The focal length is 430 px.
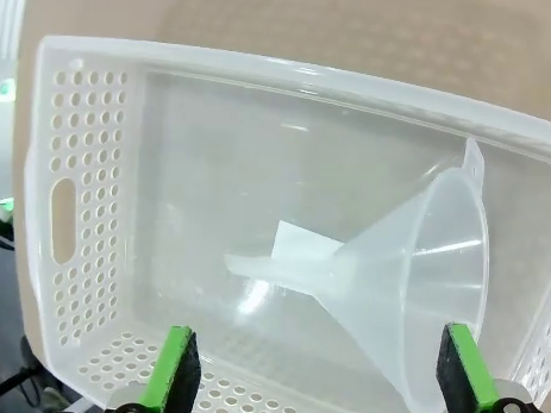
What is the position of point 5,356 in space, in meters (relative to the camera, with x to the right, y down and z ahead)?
(-1.611, 0.856, 2.081)

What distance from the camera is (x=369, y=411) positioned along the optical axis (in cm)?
24.7

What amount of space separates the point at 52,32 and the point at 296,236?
0.246 meters

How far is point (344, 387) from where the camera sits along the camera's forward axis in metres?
0.250

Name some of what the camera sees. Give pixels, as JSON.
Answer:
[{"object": "clear funnel", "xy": [418, 267]}]

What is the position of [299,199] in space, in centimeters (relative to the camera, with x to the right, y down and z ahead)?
(1.3, -0.4, 23.6)

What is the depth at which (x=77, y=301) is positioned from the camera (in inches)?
10.29

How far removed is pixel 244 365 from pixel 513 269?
0.599 feet

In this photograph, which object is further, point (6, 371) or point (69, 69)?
point (6, 371)

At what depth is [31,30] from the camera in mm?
298

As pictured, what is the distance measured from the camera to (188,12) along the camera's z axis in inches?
9.39

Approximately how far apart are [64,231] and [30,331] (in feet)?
0.706

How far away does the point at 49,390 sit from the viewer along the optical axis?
1846 millimetres

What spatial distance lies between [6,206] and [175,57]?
1.671 feet

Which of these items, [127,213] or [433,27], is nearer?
[433,27]

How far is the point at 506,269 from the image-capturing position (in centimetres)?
19.7

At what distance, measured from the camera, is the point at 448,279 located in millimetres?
211

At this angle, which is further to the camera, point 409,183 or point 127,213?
point 127,213
